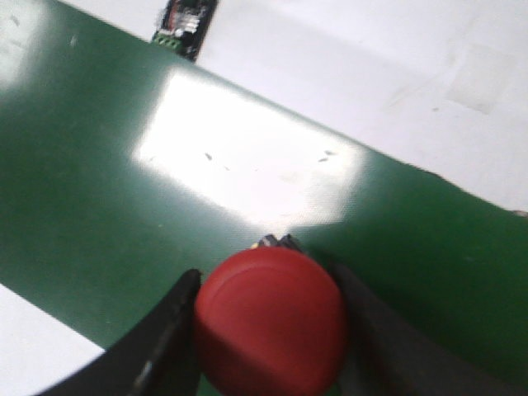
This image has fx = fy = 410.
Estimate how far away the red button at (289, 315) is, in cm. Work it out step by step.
True size ≈ 3.4 cm
Edge pixels: (195, 315), (346, 315)
Apparent size = 346 - 195 = 151 px
Depth = focal length · true size / apparent size = 410 · 3.4 / 151 = 9.2 cm
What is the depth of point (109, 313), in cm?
20.6
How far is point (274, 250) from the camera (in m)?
0.098
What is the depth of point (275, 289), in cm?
9.1
